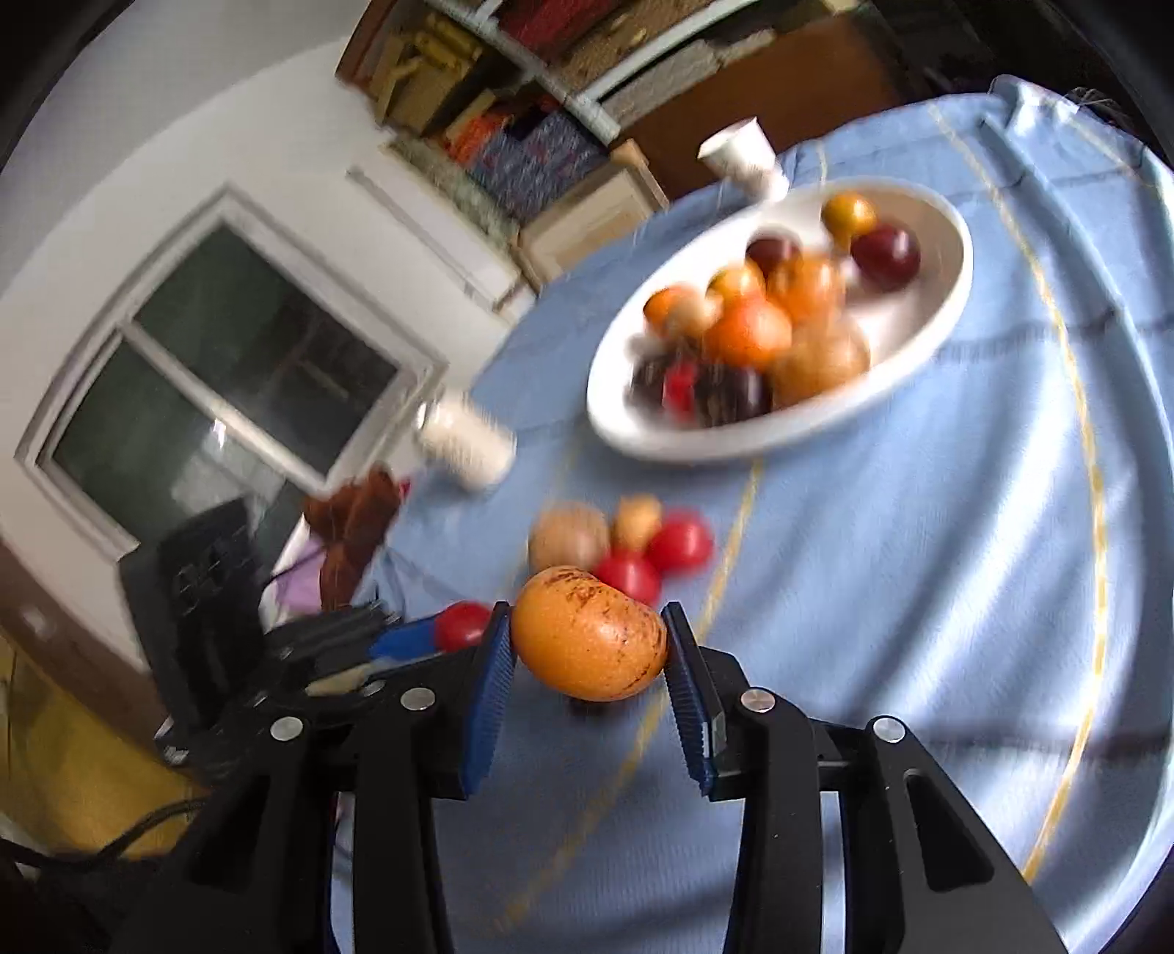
For the red tomato at (682, 544), is its width over 0.01 m? Answer: yes
